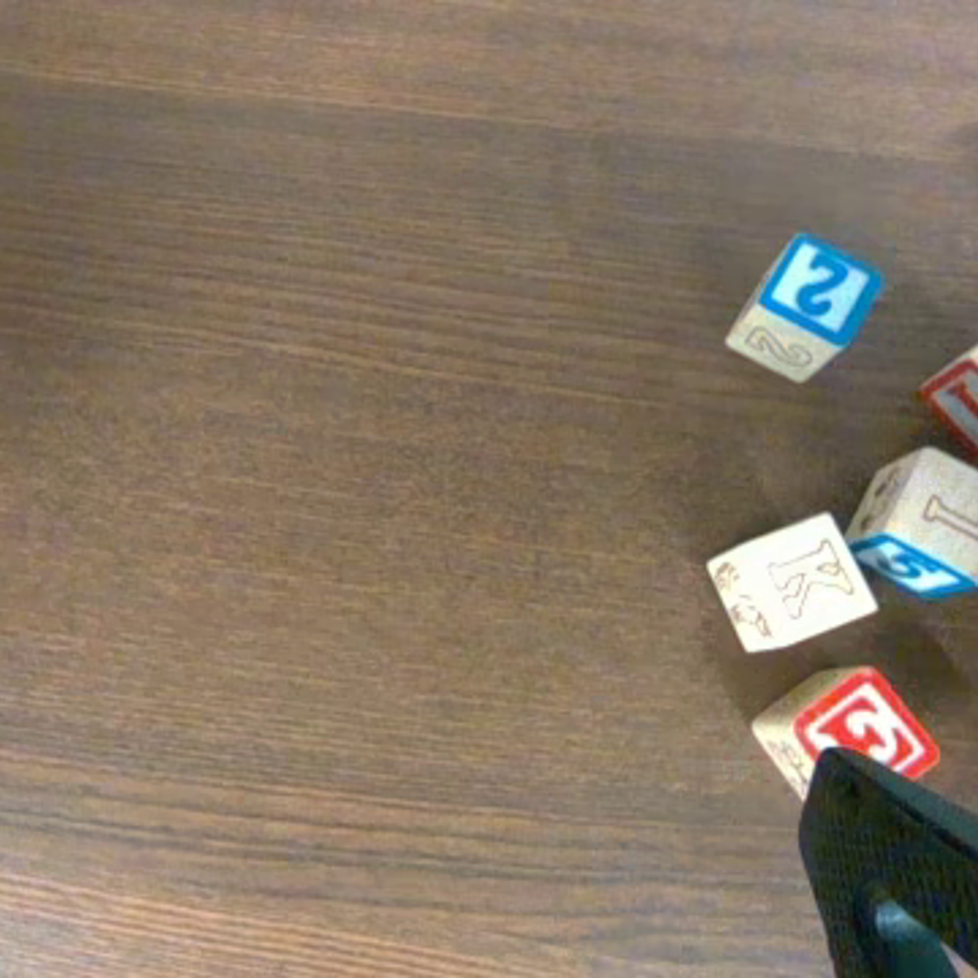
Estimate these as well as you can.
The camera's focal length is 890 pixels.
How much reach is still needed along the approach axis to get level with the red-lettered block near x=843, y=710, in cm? About 11.9 centimetres.
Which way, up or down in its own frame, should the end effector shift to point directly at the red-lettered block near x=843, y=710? Down.
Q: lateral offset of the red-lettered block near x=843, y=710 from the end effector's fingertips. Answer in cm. Right by 12.9 centimetres.
